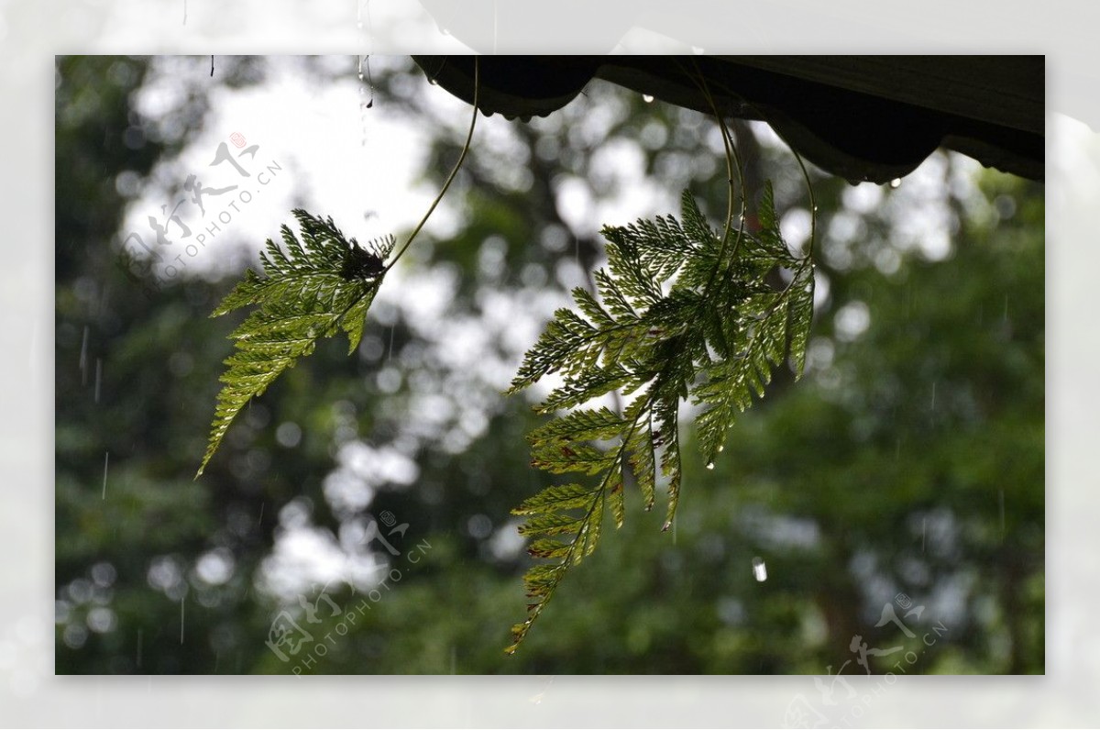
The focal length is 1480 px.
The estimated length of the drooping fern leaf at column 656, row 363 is twenty-one centimetres.
